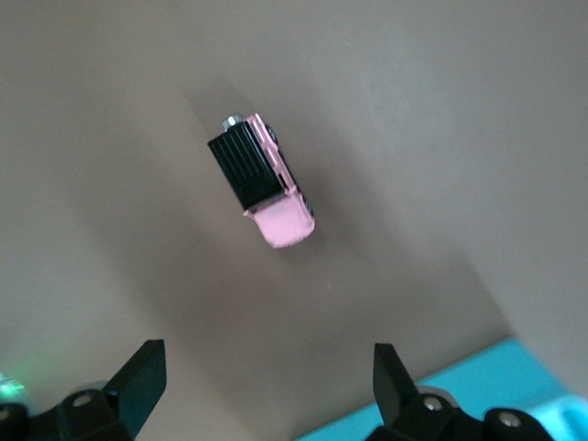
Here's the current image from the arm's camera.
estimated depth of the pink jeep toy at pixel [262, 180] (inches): 11.8
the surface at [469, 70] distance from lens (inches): 12.3
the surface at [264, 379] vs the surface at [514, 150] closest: surface at [514, 150]
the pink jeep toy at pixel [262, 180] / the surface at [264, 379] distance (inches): 9.9
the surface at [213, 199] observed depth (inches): 14.7
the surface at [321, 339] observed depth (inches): 15.5
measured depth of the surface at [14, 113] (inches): 15.1
